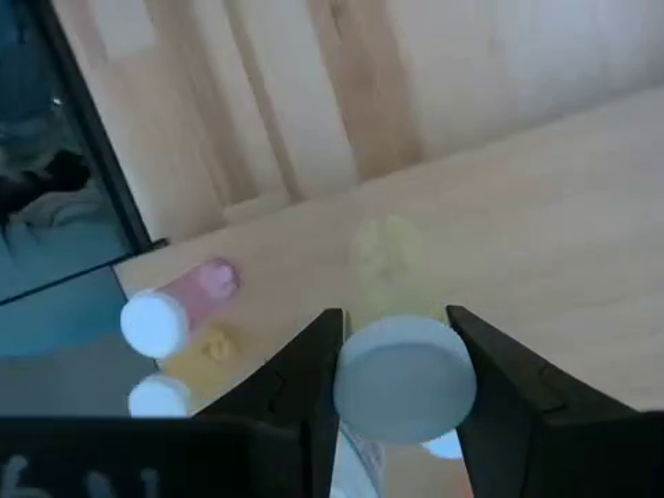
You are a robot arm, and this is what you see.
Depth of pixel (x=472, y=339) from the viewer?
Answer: 0.09 m
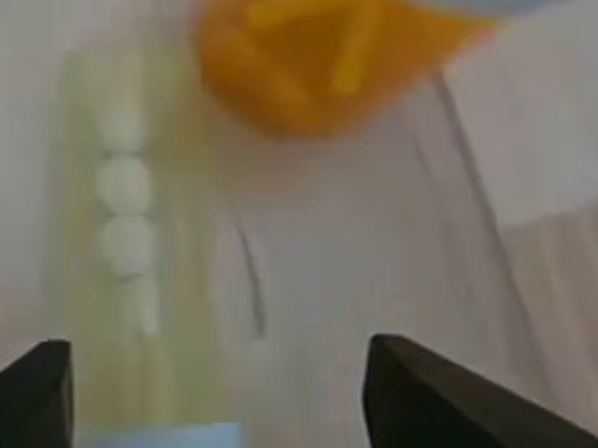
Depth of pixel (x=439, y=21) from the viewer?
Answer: 0.09 m
